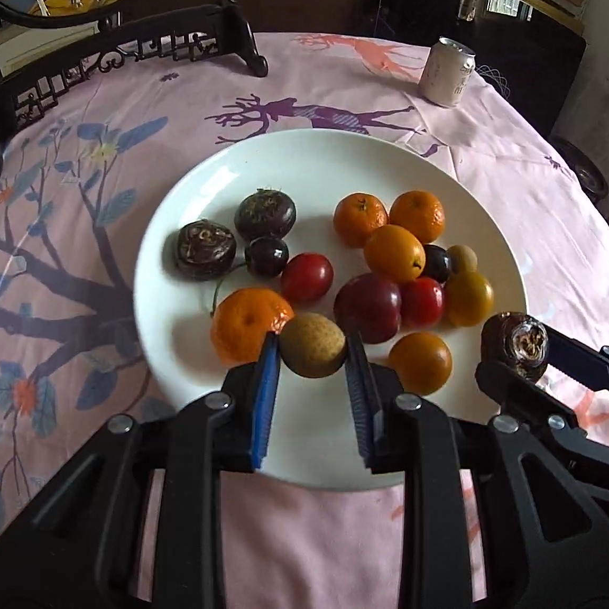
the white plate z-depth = 25.8 cm.
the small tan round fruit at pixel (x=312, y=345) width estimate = 2.4 cm.
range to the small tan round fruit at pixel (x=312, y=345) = 11.0 cm.
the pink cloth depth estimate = 28.9 cm.
